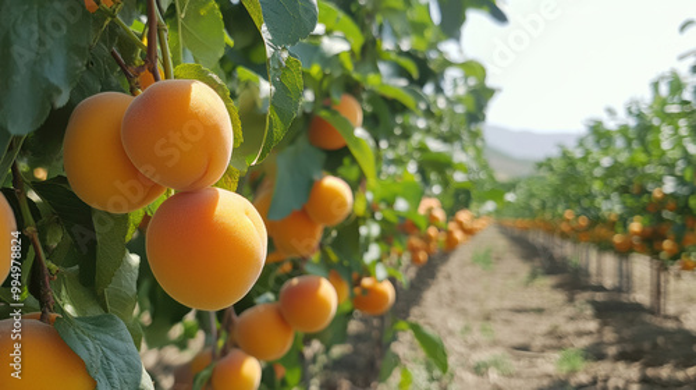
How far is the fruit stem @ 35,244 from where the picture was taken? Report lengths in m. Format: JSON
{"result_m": 0.339}

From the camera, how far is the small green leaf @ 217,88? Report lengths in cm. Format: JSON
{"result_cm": 34.8}

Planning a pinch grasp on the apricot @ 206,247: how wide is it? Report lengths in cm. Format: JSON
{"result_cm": 4.8}

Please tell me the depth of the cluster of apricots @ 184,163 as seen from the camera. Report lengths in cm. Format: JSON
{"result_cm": 31.2}

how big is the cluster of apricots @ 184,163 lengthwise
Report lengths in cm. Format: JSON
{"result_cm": 9.4}

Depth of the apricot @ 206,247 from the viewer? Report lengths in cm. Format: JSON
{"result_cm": 32.5}

